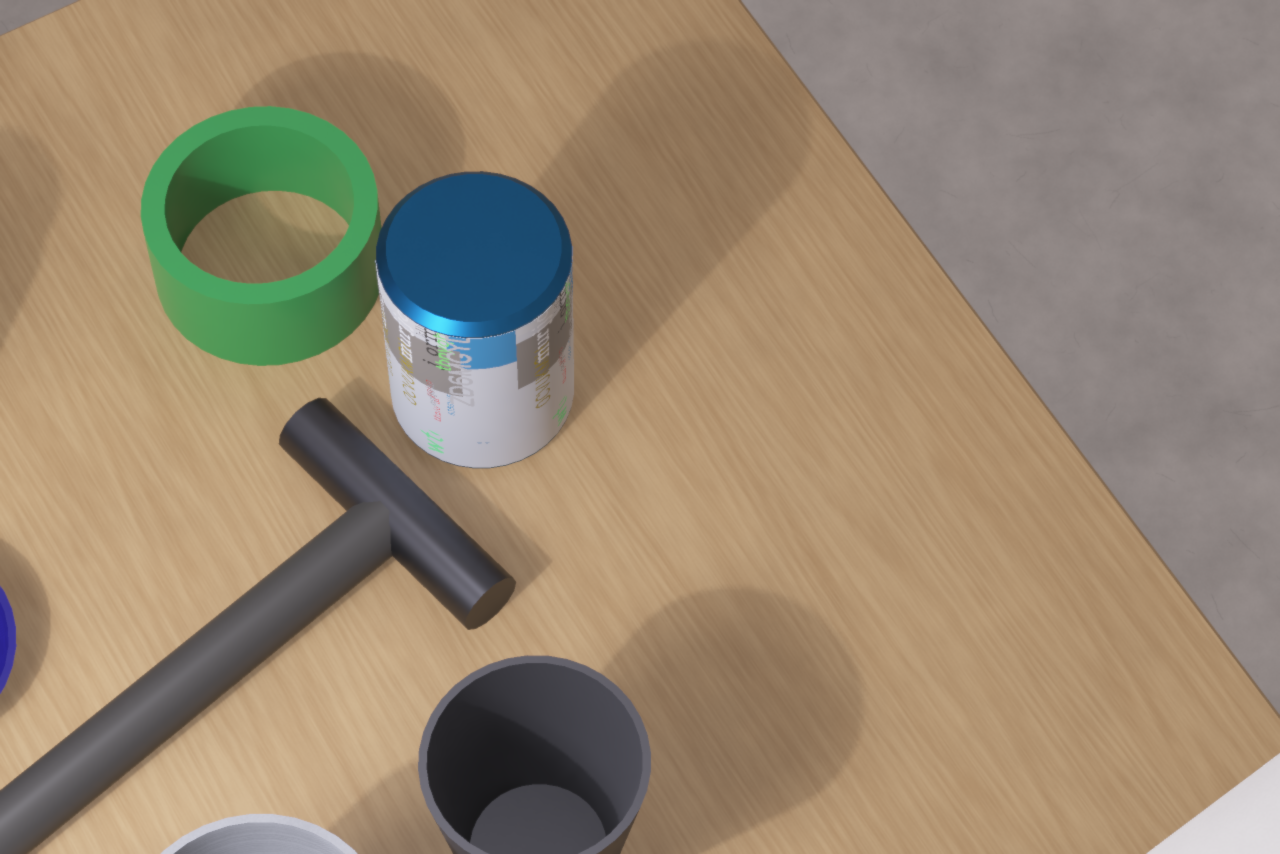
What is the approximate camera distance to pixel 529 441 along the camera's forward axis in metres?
1.24

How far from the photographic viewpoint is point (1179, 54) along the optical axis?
2.28 m

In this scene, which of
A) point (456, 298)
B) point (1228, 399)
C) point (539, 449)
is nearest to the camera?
point (456, 298)

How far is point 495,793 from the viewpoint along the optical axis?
3.843 feet

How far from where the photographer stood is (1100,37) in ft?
7.51

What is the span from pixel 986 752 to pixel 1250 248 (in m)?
1.08

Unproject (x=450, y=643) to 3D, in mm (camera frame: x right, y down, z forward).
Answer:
(-74, 84, 1210)

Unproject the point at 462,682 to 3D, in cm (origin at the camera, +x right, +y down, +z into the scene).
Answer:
(-6.3, 9.1, 110.8)

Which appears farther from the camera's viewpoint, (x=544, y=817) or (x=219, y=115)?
(x=219, y=115)

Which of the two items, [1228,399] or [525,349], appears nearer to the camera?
[525,349]

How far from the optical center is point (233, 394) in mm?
1263

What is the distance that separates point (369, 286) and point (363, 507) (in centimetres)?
10.6

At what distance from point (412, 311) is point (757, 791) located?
0.22m

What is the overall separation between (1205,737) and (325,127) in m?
0.43

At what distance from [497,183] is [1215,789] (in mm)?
357

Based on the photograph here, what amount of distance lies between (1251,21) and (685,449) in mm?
1172

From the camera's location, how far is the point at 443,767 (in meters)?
1.12

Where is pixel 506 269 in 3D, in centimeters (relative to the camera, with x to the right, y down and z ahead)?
(-5.0, -5.9, 116.5)

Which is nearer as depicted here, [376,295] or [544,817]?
[544,817]

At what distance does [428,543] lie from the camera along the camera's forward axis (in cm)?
120.2

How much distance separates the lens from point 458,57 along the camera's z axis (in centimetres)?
134.7

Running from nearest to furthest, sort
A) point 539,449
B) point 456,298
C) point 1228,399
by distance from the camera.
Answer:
point 456,298 → point 539,449 → point 1228,399

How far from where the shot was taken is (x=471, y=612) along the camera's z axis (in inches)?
47.06
